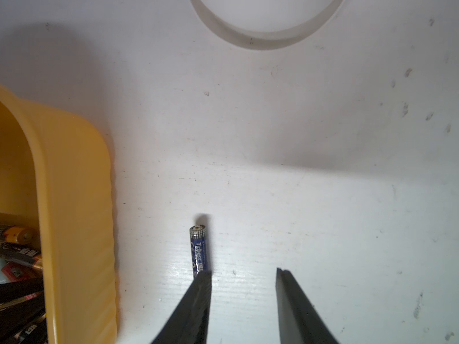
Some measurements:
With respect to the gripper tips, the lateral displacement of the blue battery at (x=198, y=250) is 1.4 in to the left.
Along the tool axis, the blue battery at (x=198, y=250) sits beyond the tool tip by 2.0 in.
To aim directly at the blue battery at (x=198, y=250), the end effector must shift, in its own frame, down.
